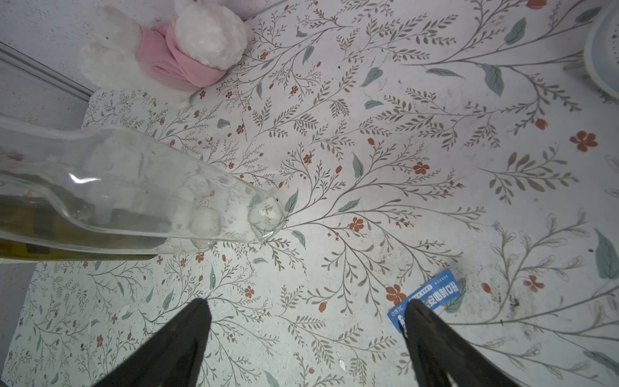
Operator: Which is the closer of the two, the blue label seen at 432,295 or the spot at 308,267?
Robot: the blue label seen at 432,295
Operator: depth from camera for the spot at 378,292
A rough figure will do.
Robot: about 228 millimeters
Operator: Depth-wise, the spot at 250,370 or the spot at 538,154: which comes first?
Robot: the spot at 538,154
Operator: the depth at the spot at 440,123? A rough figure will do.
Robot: about 243 millimeters
